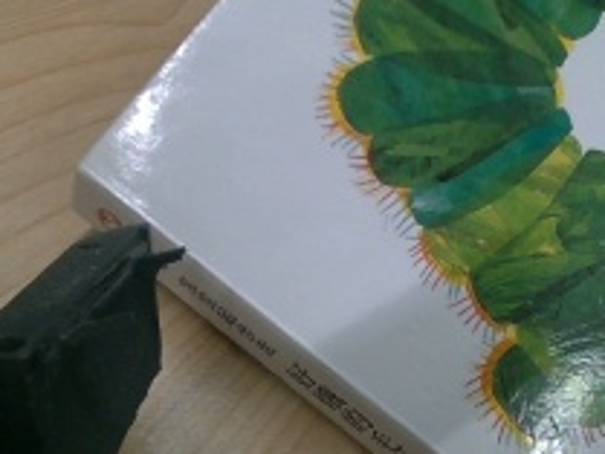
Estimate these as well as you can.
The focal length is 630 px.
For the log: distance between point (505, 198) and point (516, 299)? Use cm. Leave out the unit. 1.9
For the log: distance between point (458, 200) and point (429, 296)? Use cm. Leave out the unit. 1.9
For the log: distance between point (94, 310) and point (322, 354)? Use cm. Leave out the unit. 4.3
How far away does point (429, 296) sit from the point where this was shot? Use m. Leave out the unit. 0.110
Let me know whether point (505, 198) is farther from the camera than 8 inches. No.
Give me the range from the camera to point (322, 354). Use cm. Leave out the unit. 10.4
